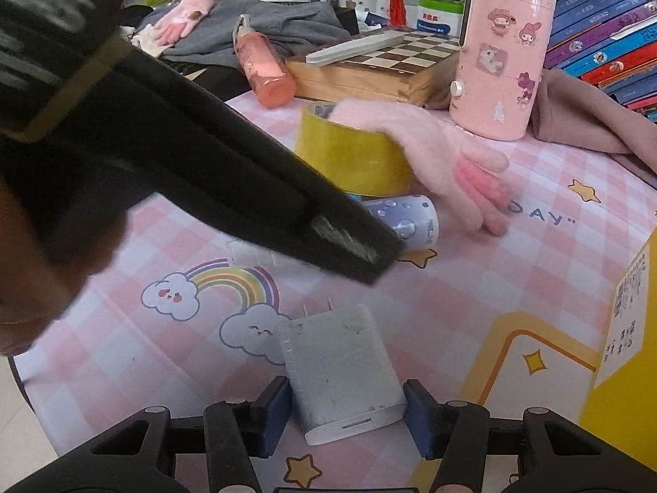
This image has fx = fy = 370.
To make 'the bottle at pixel (273, 86) is ___ the camera than the white charger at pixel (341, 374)' false, which would you put in the blank, closer to or farther from? Answer: closer to
If a robot cleared objects in order of distance from the camera, nearest first, would the bottle at pixel (273, 86) be cleared before the white charger? Answer: no
